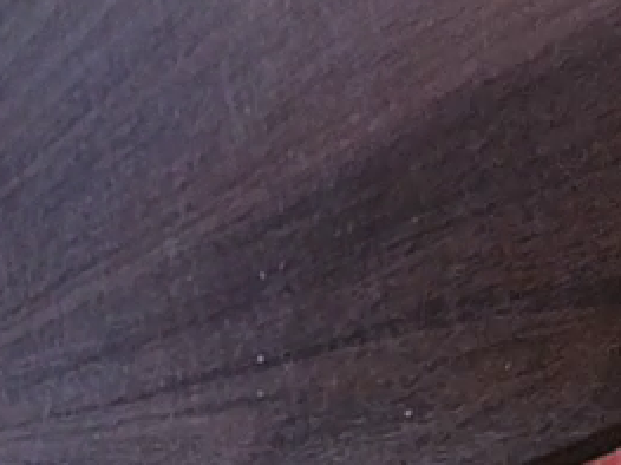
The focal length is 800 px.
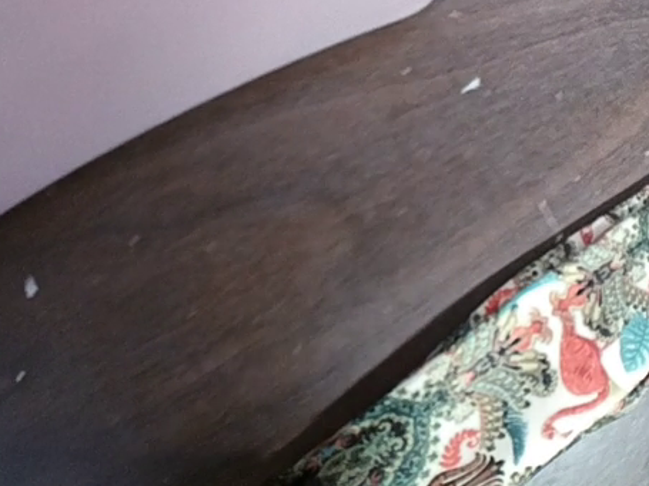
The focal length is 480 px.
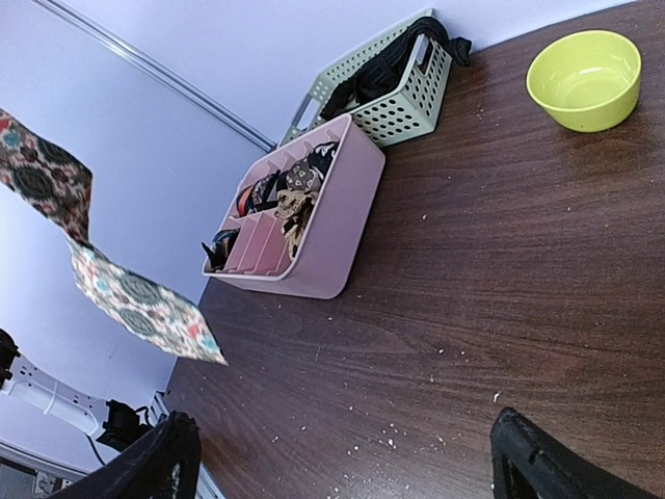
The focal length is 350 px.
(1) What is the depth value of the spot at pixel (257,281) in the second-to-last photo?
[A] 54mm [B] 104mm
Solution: B
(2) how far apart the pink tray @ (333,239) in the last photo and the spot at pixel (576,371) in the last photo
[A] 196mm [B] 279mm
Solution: B
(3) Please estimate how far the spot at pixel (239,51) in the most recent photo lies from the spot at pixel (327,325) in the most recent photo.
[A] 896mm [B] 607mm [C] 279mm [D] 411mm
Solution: B
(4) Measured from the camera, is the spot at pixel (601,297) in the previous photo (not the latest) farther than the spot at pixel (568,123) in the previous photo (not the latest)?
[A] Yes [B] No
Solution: B
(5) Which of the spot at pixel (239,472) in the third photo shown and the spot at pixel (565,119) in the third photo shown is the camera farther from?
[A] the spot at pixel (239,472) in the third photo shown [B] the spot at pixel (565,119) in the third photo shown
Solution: A
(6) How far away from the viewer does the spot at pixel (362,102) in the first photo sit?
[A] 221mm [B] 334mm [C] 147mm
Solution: C
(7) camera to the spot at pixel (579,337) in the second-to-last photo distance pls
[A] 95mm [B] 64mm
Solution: A
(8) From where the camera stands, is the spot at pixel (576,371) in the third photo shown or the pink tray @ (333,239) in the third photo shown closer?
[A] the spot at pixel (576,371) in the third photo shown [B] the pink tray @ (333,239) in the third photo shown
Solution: A
